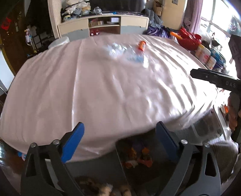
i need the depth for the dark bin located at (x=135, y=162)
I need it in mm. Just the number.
403
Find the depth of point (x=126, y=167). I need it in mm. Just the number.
384
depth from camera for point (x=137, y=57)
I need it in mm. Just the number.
293
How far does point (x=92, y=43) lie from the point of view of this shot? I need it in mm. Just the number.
374
